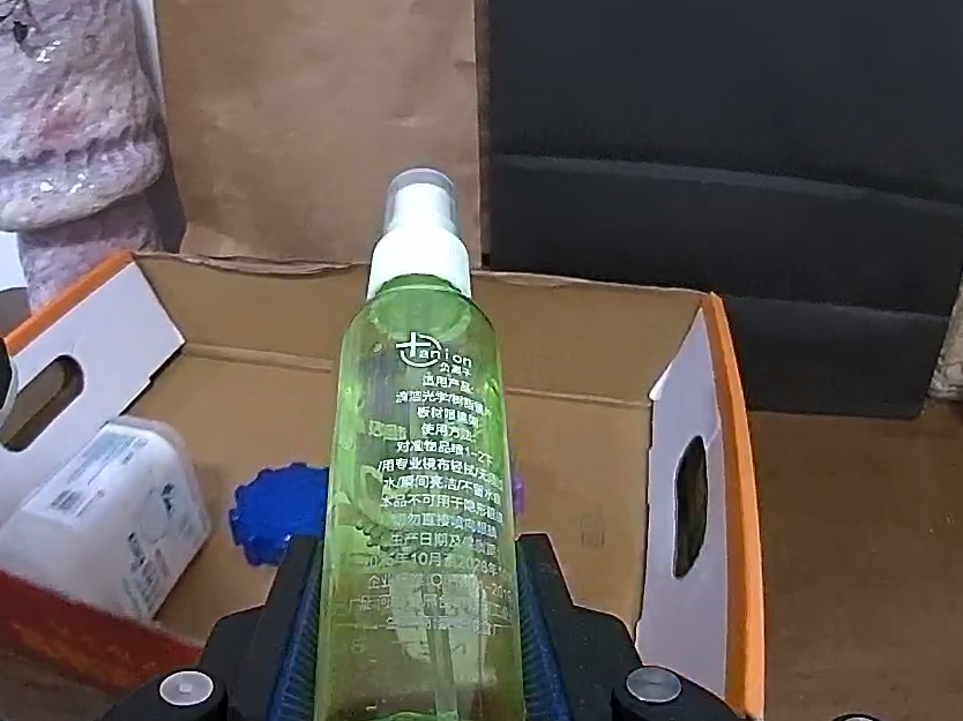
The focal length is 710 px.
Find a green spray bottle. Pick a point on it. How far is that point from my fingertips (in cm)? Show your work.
Where the fingertips would meet: at (425, 561), depth: about 12.9 cm
Green spray bottle: at (419, 606), depth: about 9.2 cm
Forward = object depth - fingertip depth = 9.2 - 12.9 = -3.7 cm
Right of the fingertips: about -0.1 cm
Down from the fingertips: about -0.4 cm
Distance = sqrt(forward^2 + right^2 + down^2) = sqrt((-3.7)^2 + (-0.1)^2 + (-0.4)^2) = 3.7 cm
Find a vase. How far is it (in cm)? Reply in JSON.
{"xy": [54, 96], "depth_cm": 34.0}
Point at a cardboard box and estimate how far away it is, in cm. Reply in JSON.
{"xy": [625, 398], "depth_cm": 35.1}
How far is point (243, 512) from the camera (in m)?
0.280
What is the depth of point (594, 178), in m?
0.311
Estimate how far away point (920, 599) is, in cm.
22.9
